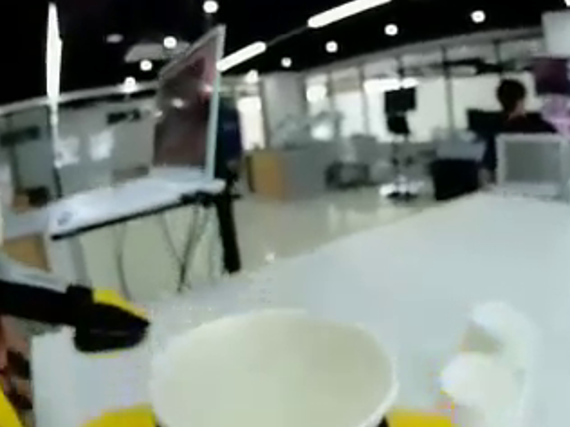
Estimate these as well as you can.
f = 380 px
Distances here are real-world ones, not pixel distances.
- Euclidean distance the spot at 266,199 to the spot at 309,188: 67 centimetres
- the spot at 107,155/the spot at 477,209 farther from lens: the spot at 107,155
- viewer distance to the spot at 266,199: 573 centimetres
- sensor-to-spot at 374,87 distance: 574 centimetres
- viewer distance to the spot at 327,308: 47 centimetres
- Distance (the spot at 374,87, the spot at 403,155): 119 centimetres
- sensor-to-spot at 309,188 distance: 562 centimetres
